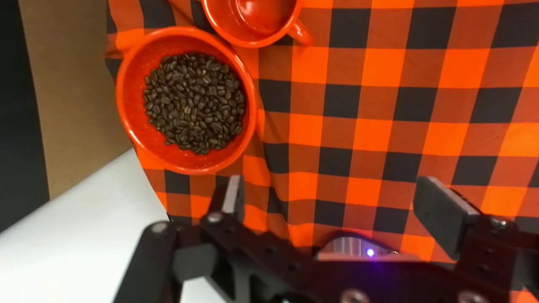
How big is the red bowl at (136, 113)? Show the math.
Physical size ≈ 16.9 cm
Opposite edges: (126, 53), (246, 146)
Size in pixels = √((246 − 126)² + (146 − 53)²) = 152 px
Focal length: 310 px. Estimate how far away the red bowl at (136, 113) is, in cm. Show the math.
Depth = focal length × physical size / size in pixels = 310 × 16.9 / 152 = 34.5 cm
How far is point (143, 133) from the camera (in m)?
0.376
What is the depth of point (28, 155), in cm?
69.5
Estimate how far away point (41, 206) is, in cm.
82.1
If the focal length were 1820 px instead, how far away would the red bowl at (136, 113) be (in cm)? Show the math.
Depth = focal length × physical size / size in pixels = 1820 × 16.9 / 152 = 202.4 cm
